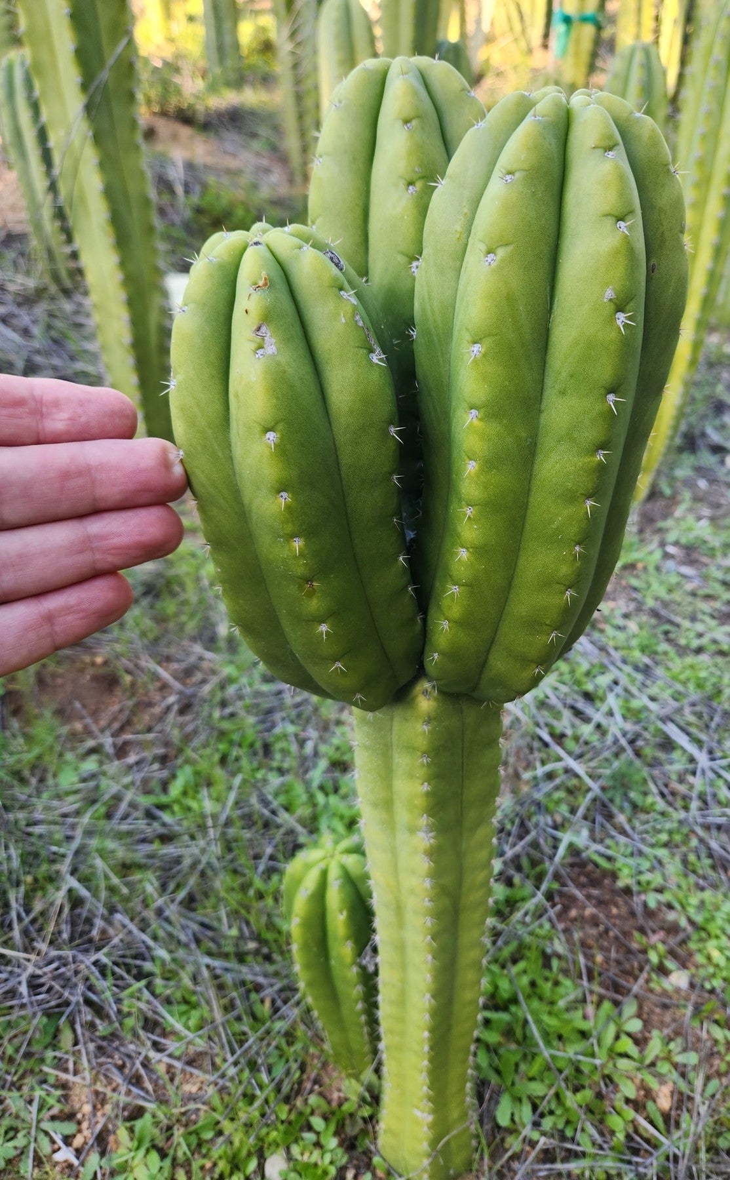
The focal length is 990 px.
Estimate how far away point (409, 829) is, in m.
0.35
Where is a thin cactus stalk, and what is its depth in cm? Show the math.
Location: (335, 946)
Edge pixels: (321, 845), (356, 1076)
Size in pixels = sqrt((356 - 321)^2 + (1076 - 845)^2) = 234 px
Physical size ≈ 10.1 cm
Distance = focal length * physical size / size in pixels = 990 * 10.1 / 234 = 42.7 cm
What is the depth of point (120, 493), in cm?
33.2
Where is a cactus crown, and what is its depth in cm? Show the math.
Location: (483, 399)
Edge pixels: (324, 691), (545, 92)
Size in pixels = sqrt((545 - 324)^2 + (691 - 92)^2) = 638 px
Physical size ≈ 17.9 cm
Distance = focal length * physical size / size in pixels = 990 * 17.9 / 638 = 27.8 cm
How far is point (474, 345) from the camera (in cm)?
26.5
